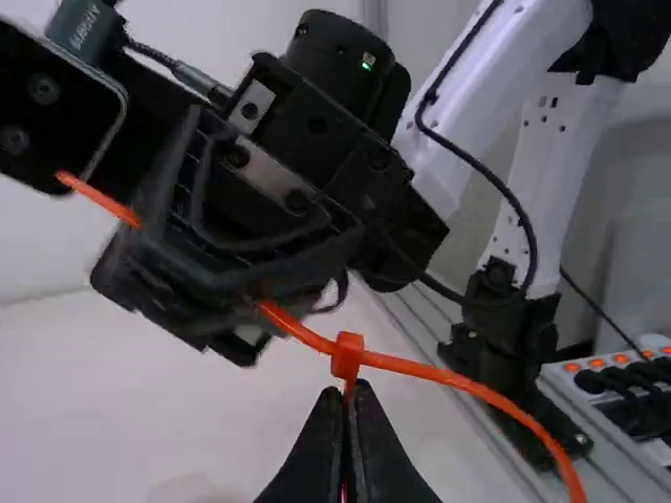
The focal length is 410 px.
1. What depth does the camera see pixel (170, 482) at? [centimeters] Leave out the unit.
43.7
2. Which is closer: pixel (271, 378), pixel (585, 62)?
pixel (585, 62)
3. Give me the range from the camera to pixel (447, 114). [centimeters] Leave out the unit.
26.3
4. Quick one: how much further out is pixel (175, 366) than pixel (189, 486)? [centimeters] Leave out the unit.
17.4
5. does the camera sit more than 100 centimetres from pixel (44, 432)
nope
